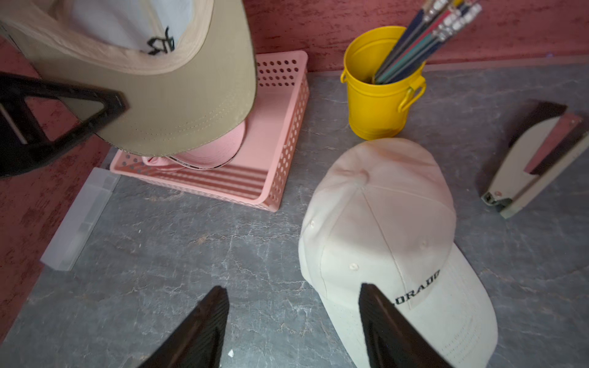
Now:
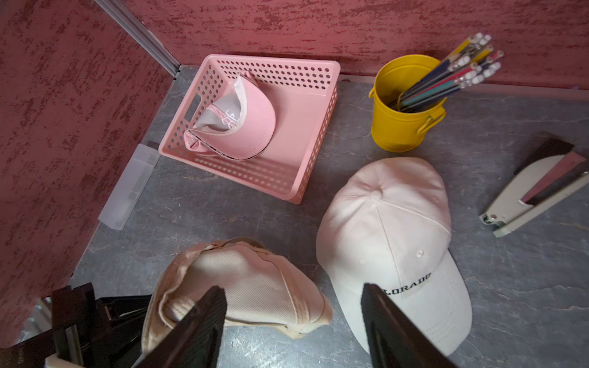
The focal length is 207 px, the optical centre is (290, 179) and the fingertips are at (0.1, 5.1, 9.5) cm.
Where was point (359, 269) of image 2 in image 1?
[352, 276]
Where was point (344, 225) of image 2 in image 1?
[328, 223]
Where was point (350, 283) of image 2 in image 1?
[344, 297]
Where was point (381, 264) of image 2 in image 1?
[378, 265]
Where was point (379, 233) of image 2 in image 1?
[370, 225]
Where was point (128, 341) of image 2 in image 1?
out of view
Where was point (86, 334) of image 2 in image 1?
out of view
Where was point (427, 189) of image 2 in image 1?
[419, 165]
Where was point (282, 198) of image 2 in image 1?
[255, 205]
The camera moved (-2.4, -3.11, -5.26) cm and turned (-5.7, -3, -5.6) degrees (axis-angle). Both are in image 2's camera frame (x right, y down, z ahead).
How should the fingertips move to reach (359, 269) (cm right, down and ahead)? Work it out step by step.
In image 1: (352, 276)
Lens distortion: small, but non-square pixels can throw off triangulation
Depth by eye: about 26.4 cm
Right of the camera: about 8.8 cm
Down from the camera: about 10.6 cm
From the fingertips = (right, down, depth) - fingertips = (8.8, 10.6, 26.4) - (0.1, 5.1, 9.5) = (8.7, 5.5, 16.9) cm
Between the fingers? no
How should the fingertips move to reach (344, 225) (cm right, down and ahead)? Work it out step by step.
In image 1: (328, 223)
Lens distortion: small
Without the rotation = (328, 223) rotated by (5.7, 3, 5.6) degrees = (335, 206)
Shift in y = 206 - 225 = -19 px
Pixels from centre = 206 - 179 = 27 px
Depth = (focal length * move down - pixels from centre * move ahead) / shift = (207 * (-3.11) - 27 * (-5.26)) / (-19) = (-643.77 - (-142.02)) / (-19) = -501.75 / (-19) = 26.4 cm
Right of the camera: about 6.9 cm
Down from the camera: about 5.5 cm
From the fingertips = (right, down, depth) - fingertips = (6.9, 5.5, 26.4) - (0.1, 5.1, 9.5) = (6.8, 0.4, 16.9) cm
Between the fingers? no
